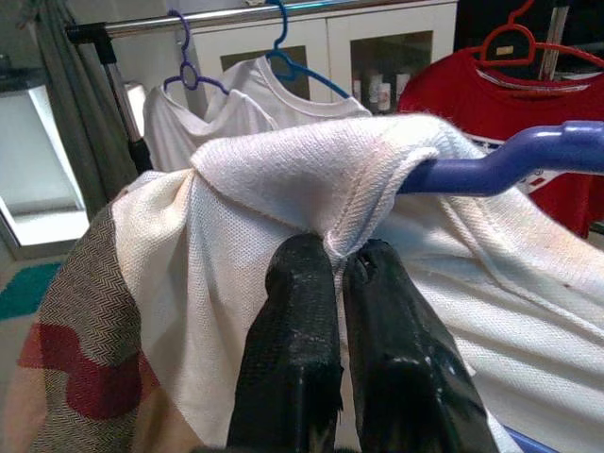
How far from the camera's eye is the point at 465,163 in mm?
80

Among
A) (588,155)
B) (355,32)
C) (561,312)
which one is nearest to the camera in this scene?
(588,155)

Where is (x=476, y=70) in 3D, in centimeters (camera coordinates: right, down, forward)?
(28.9, -26.5, 66.2)

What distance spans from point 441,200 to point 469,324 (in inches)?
1.57

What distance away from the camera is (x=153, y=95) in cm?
64.9

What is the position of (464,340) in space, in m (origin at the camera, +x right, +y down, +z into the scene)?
(0.046, 0.033, 0.112)

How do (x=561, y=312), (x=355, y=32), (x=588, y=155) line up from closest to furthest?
(x=588, y=155), (x=561, y=312), (x=355, y=32)

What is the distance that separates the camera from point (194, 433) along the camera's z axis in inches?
4.71

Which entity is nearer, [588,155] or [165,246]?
[588,155]

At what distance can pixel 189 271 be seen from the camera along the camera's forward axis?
0.367ft

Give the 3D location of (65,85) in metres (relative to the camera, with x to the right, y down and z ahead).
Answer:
(-0.746, -0.432, 1.191)

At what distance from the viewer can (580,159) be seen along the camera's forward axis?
0.235 ft

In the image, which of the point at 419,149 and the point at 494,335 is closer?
the point at 419,149

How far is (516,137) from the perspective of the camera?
8.1 cm

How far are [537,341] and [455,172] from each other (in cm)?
6.0

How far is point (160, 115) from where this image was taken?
0.65 m

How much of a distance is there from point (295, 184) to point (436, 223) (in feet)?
0.12

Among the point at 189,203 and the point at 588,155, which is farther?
the point at 189,203

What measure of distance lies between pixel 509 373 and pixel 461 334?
0.057 ft

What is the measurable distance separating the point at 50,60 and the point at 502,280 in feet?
4.69

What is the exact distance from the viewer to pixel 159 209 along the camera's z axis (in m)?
0.11

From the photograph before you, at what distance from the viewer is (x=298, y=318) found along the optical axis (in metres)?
0.07

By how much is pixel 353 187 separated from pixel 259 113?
1.564 feet
